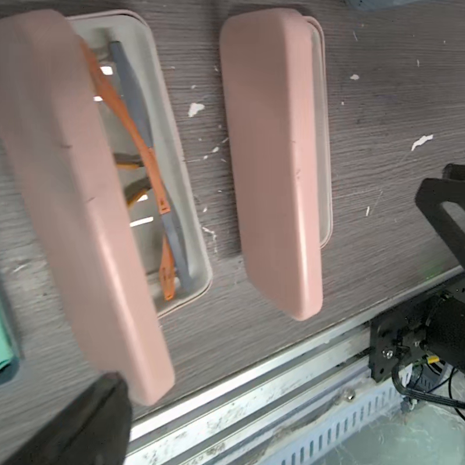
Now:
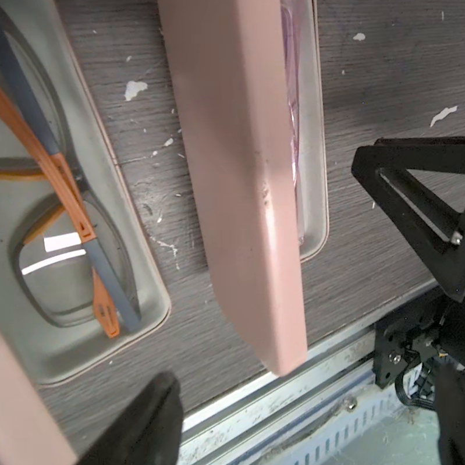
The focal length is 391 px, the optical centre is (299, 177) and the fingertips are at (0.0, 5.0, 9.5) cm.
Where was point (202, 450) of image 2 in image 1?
[224, 421]
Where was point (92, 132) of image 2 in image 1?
[168, 138]
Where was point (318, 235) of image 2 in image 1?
[324, 231]
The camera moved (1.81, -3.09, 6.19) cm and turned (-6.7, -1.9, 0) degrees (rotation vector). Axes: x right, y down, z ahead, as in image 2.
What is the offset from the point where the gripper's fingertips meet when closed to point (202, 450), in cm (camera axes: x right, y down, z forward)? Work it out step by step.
Match in image 1: (224, 421)
Lens distortion: small
Without the rotation = (224, 421) rotated by (6.7, 1.9, 0) degrees = (242, 360)
Parallax in y = 360 - 450 = -90 px
Pixels from centre = 360 - 177 = 183 px
Depth = (focal length * move down - pixels from centre * move ahead) / parallax = (391 * (-3.09) - 183 * 6.19) / (-90) = (-1208.19 - 1132.77) / (-90) = -2340.96 / (-90) = 26.0 cm
Right of the camera: about -6.5 cm
Down from the camera: about 17.0 cm
From the fingertips = (right, down, depth) - fingertips = (-6.5, 17.0, 26.0) - (0.0, 5.0, 9.5) = (-6.5, 12.0, 16.5) cm
If I closed now, would that point be between the fingertips? no
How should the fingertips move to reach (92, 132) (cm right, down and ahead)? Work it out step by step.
Match in image 1: (168, 138)
Lens distortion: small
Without the rotation = (168, 138) rotated by (6.7, 1.9, 0) degrees = (180, 92)
Parallax in x = 180 - 92 = 88 px
Pixels from centre = 180 - 299 = -119 px
Depth = (focal length * move right - pixels from centre * move ahead) / parallax = (391 * 1.81 - (-119) * 6.19) / 88 = (707.71 - (-736.61)) / 88 = 1444.32 / 88 = 16.4 cm
Right of the camera = (x - centre x) * depth / focal length = (92 - 299) * 16.4 / 391 = -8.7 cm
Down from the camera = (y - centre y) * depth / focal length = (132 - 177) * 16.4 / 391 = -1.9 cm
From the fingertips = (right, down, depth) - fingertips = (-8.7, -1.9, 16.4) - (0.0, 5.0, 9.5) = (-8.7, -6.9, 6.9) cm
If I closed now, would that point be between the fingertips? no
